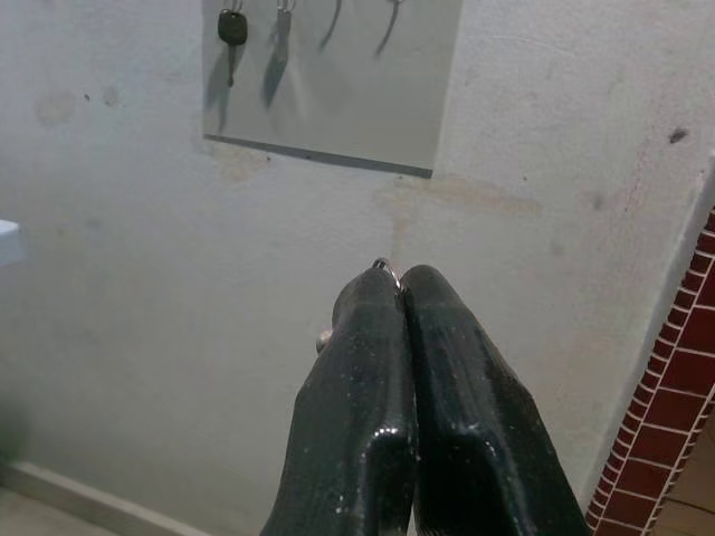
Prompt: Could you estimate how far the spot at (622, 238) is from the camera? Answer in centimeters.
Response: About 45.6 cm.

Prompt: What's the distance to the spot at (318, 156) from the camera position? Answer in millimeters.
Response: About 517 mm.

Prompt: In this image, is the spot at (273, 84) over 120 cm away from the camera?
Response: No.

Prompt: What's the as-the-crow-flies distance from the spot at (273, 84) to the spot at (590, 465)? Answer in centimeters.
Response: About 58.1 cm.

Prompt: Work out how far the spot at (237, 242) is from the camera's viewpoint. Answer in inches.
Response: About 23.3 in.

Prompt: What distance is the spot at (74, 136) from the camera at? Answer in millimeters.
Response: About 620 mm.

